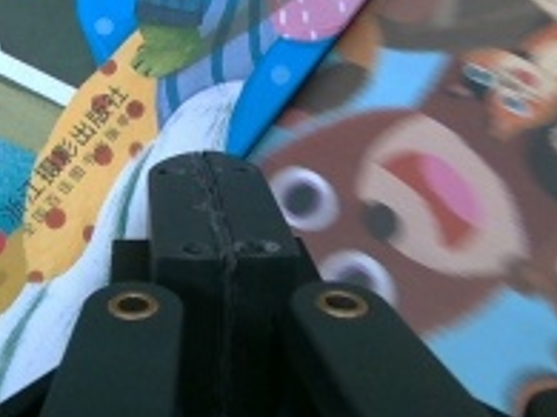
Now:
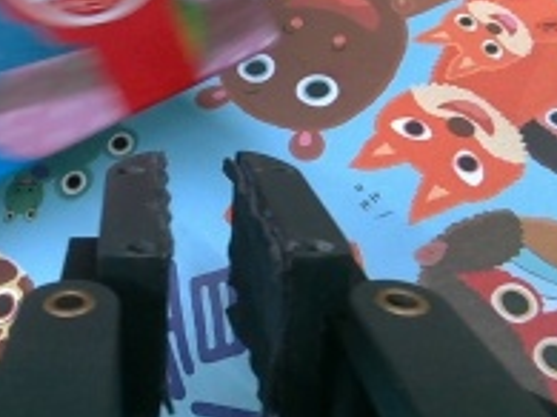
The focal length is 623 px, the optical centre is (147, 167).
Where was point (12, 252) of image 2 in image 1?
out of view
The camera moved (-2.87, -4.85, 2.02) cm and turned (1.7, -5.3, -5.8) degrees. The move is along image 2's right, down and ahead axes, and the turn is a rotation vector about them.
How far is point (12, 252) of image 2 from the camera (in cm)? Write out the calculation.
Match in image 1: out of view, so can't triangulate
Estimated depth ~ 13.9 cm
